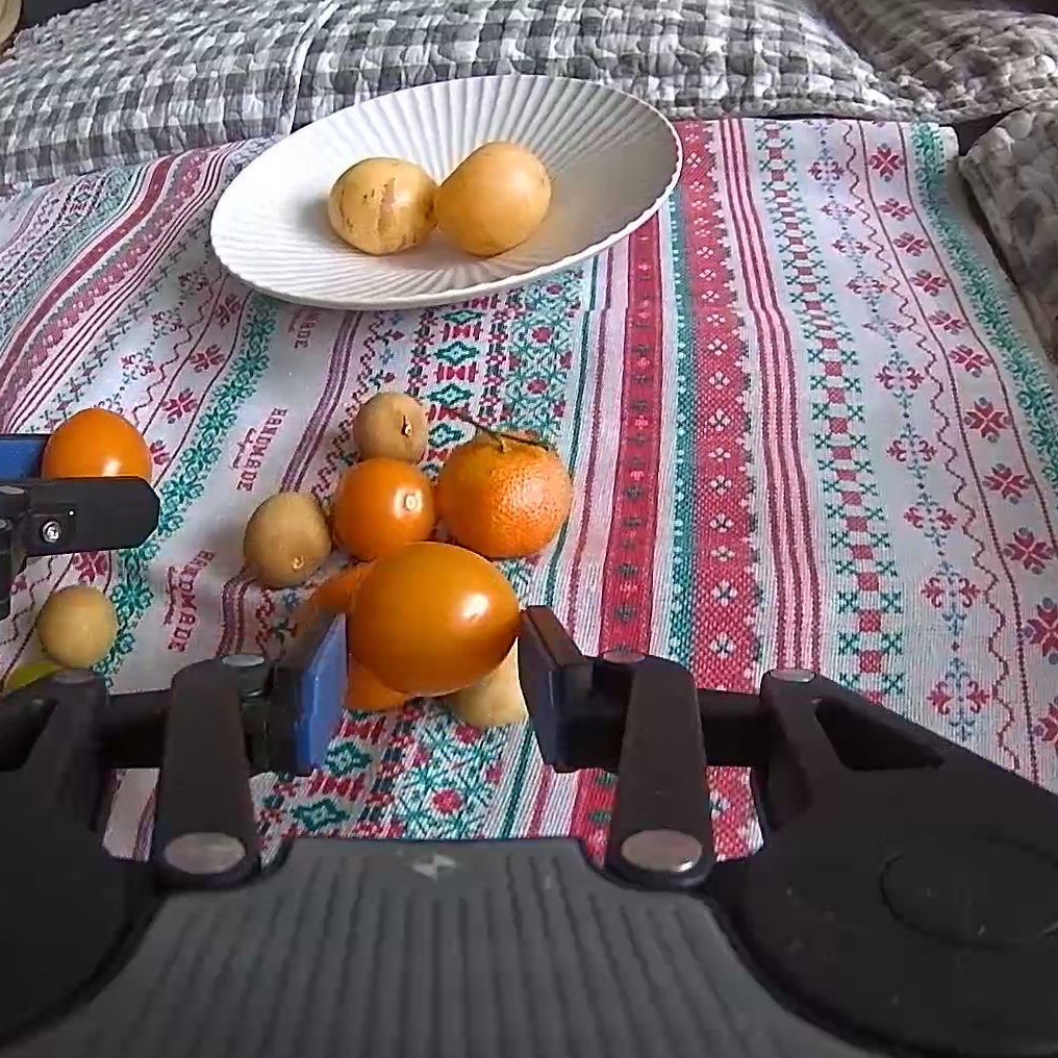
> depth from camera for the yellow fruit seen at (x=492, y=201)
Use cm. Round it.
30 cm from the camera.
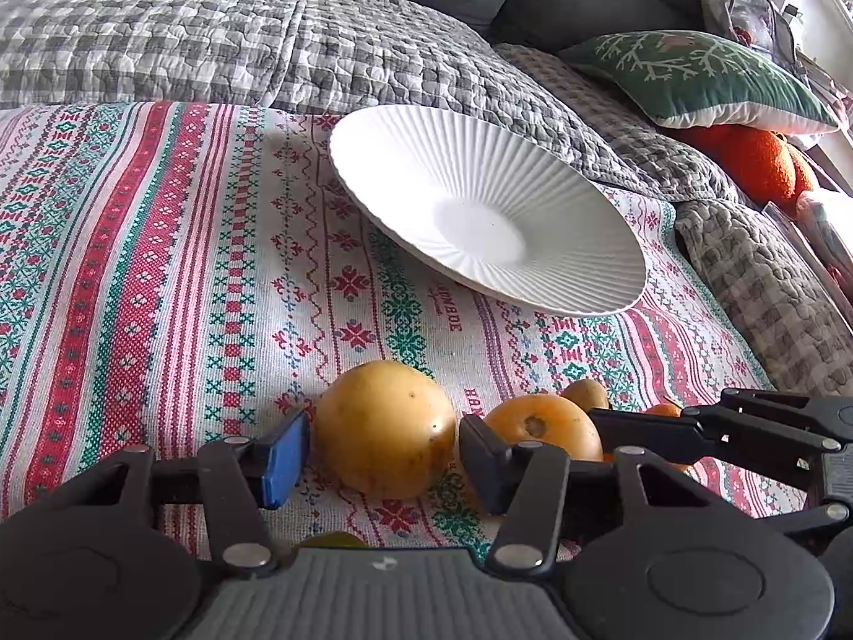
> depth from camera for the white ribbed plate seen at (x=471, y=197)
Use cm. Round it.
31 cm from the camera.
